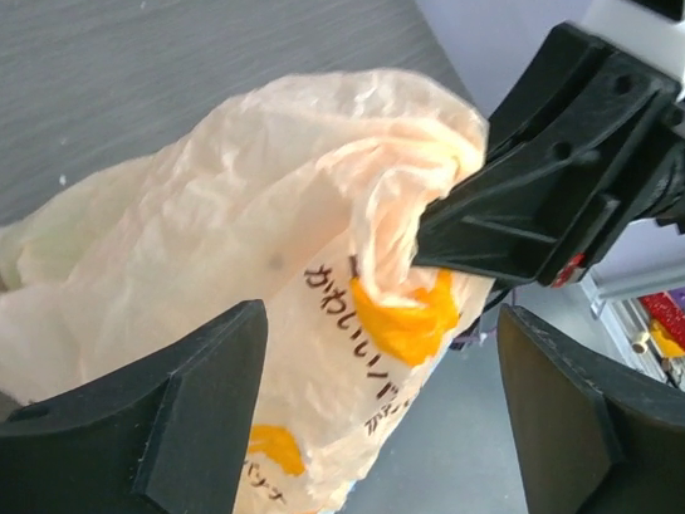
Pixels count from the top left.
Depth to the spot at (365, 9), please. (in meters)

0.640

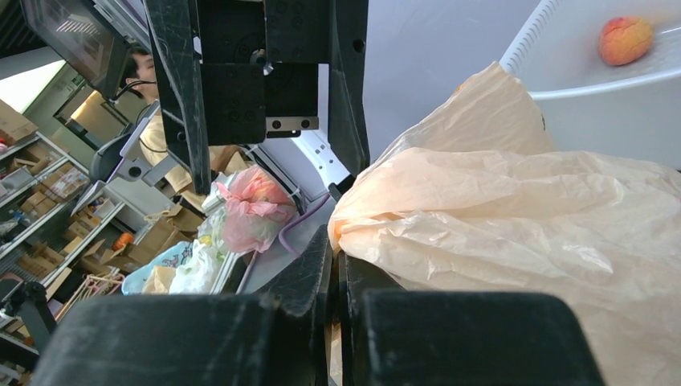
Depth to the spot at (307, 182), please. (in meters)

0.854

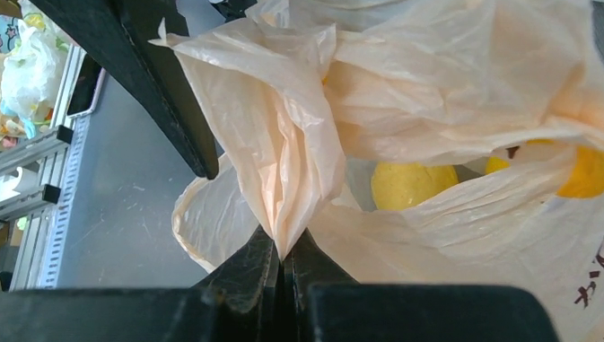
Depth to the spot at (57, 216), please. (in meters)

0.625

